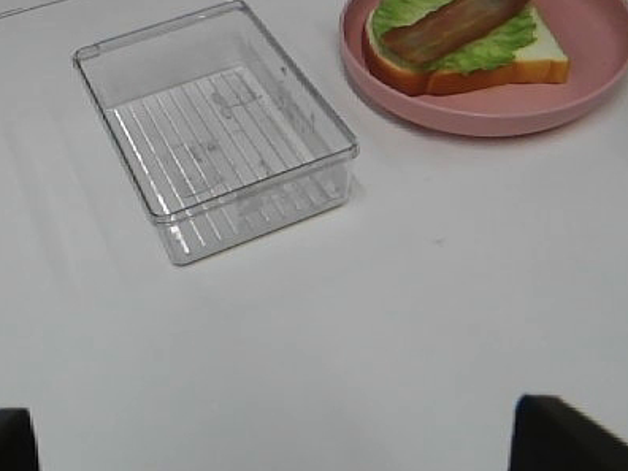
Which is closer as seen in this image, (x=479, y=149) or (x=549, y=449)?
(x=549, y=449)

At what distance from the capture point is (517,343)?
429 millimetres

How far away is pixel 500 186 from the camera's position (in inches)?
20.11

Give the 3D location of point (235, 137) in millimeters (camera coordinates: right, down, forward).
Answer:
(-56, -70, 553)

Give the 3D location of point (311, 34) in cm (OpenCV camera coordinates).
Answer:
(-0.2, -16.2, 63.6)

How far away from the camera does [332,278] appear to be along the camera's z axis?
0.464 metres

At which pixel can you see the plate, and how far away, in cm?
[589,64], 57.9 cm

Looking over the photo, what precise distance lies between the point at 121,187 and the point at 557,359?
0.293 m

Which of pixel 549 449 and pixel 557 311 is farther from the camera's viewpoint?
pixel 557 311

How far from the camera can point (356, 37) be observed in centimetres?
60.2

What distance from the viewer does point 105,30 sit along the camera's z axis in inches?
25.59

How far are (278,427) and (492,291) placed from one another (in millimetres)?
148

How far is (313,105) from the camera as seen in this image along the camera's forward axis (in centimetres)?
51.4

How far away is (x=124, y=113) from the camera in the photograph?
577 millimetres

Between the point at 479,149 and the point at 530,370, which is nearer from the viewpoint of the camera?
the point at 530,370

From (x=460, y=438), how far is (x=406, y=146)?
219mm

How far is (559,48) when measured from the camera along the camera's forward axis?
1.856 ft

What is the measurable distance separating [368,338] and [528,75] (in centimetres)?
24.6
